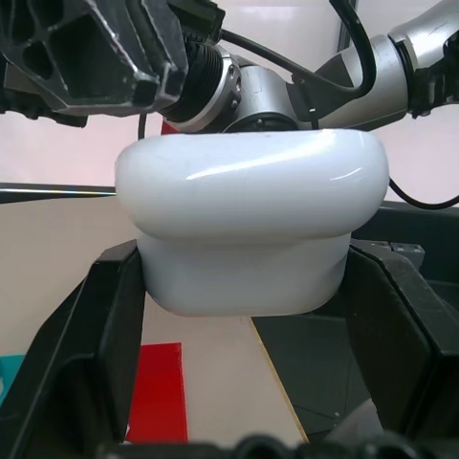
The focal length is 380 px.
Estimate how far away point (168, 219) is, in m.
0.071
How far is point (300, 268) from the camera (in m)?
0.085
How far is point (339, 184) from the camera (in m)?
0.068
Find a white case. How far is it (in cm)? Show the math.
Location: (251, 230)
Edge pixels: (136, 228), (368, 220)
Size in pixels = sqrt((368 - 136)**2 + (228 - 220)**2) = 232 px
Physical size ~ 4.6 cm
Depth = focal length * physical size / size in pixels = 380 * 4.6 / 232 = 7.5 cm
